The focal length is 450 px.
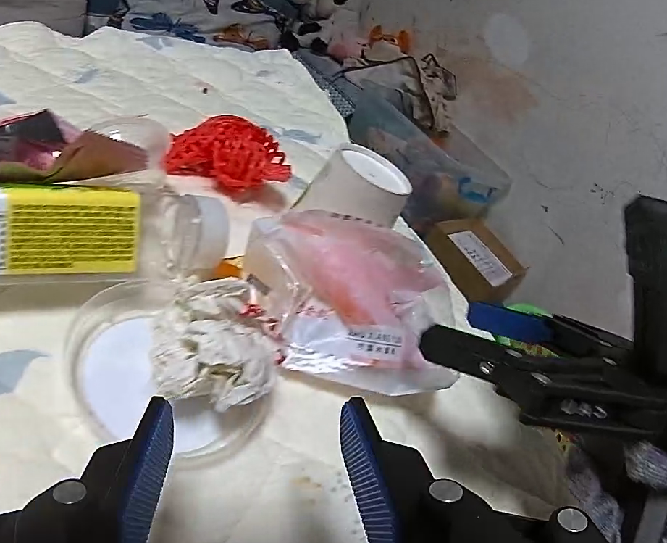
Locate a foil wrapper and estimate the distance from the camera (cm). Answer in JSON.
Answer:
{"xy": [3, 151], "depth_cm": 15.6}

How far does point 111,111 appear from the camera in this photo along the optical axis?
343mm

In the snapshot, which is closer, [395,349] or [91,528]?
[91,528]

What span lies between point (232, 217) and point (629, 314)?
1.012m

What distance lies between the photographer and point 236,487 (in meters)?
0.172

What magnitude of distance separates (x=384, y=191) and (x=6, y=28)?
1.615 feet

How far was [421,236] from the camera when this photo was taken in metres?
1.113

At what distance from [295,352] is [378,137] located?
3.379 ft

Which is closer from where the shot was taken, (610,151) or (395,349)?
(395,349)

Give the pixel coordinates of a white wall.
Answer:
(618, 21)

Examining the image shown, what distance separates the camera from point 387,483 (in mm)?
85

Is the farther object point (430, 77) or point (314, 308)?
point (430, 77)

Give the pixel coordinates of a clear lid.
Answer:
(126, 376)

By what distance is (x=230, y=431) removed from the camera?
19.0cm

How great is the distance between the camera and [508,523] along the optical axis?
0.244ft

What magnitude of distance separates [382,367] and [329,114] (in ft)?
1.266

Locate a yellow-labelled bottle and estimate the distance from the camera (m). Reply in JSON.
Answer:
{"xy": [24, 236], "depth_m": 0.152}

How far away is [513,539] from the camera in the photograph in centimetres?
7.0

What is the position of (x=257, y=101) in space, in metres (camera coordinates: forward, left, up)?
(0.495, 0.084, 0.201)

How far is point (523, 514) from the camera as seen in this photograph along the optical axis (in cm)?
24.3

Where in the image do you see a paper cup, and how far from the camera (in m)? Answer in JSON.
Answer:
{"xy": [358, 188], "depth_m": 0.255}

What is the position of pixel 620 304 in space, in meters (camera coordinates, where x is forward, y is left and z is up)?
(0.933, -0.714, -0.068)

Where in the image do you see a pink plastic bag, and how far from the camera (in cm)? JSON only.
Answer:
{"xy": [350, 296], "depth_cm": 23.2}
